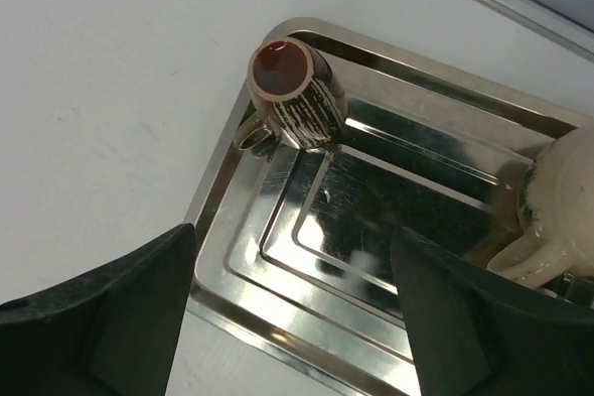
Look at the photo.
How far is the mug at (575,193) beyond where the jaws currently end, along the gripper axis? 0.05 meters in the pointing direction.
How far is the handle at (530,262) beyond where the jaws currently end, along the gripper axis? 0.03 meters in the pointing direction.
